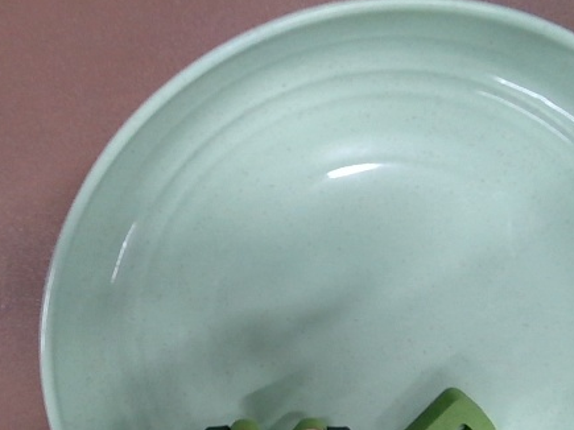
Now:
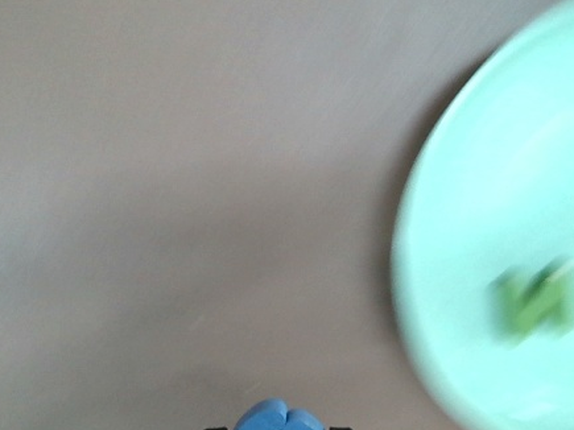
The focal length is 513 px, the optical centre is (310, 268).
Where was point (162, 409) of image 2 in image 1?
out of view
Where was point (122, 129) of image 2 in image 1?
out of view
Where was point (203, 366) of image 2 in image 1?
out of view
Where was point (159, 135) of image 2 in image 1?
out of view
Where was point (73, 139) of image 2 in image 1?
out of view
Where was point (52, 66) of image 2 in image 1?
out of view
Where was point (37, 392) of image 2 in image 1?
out of view
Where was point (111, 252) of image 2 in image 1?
out of view
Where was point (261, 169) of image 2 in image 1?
out of view
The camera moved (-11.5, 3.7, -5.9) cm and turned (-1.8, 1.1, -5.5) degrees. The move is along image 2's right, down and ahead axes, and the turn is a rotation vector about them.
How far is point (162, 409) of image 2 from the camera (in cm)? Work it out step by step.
Match in image 1: out of view, so can't triangulate
Estimated depth ≈ 24.5 cm
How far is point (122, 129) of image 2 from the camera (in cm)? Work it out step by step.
Match in image 1: out of view, so can't triangulate
Estimated depth ≈ 21.3 cm
